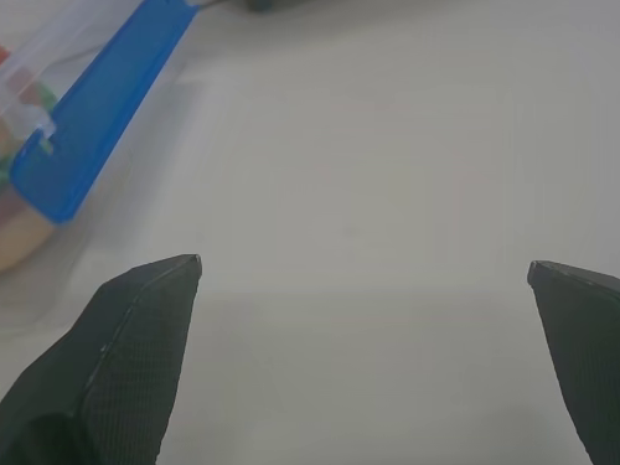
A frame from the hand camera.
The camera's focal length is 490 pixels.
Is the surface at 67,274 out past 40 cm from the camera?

No.

